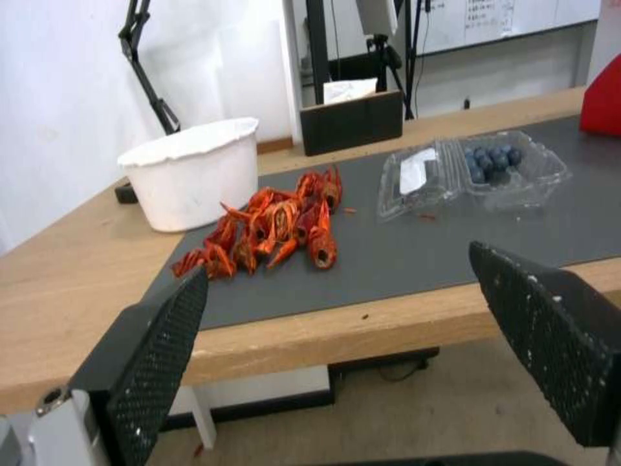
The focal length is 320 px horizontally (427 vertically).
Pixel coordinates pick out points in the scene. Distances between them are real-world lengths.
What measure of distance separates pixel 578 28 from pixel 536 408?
8.655ft

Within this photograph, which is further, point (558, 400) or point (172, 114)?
point (172, 114)

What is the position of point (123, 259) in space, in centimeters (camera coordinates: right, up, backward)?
(-27.1, -2.7, -45.4)

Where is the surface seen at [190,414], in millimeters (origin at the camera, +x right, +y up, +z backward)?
(-464, -525, -1216)

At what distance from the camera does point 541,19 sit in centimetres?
239.8

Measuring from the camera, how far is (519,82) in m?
2.654

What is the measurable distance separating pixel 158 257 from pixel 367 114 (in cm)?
50.3

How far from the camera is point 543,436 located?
3.312 ft

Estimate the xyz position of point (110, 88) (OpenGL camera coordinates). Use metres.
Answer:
(-0.518, 0.285, -0.811)

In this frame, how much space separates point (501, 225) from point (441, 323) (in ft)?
0.502

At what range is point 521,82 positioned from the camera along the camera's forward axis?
2654 mm

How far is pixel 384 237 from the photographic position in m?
0.396

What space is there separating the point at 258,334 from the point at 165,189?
26.3cm

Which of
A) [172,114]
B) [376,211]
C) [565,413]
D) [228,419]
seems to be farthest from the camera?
[228,419]

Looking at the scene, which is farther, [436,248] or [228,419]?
[228,419]

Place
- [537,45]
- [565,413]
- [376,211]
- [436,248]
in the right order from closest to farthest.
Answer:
[565,413], [436,248], [376,211], [537,45]

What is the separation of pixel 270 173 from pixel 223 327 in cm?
41.4

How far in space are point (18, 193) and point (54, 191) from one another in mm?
97

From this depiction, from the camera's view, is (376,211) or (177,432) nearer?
(376,211)

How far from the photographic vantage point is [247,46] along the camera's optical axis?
0.824 metres

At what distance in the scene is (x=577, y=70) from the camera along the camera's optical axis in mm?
2646

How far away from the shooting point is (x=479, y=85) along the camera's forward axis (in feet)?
8.749

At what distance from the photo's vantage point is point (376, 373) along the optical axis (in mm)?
1303
